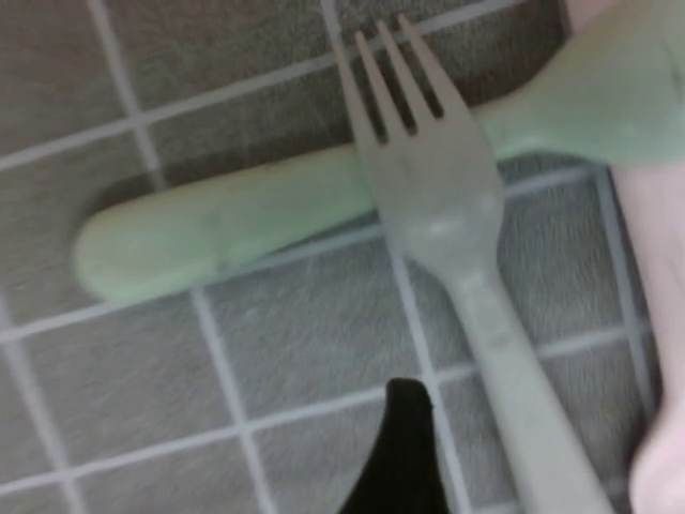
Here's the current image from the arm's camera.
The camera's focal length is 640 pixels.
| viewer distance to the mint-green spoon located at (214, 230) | 5.4 inches |
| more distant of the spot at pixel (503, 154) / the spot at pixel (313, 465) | the spot at pixel (313, 465) |
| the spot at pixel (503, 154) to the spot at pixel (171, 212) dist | 2.8 inches |
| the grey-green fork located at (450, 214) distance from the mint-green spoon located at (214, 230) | 1.9 inches |
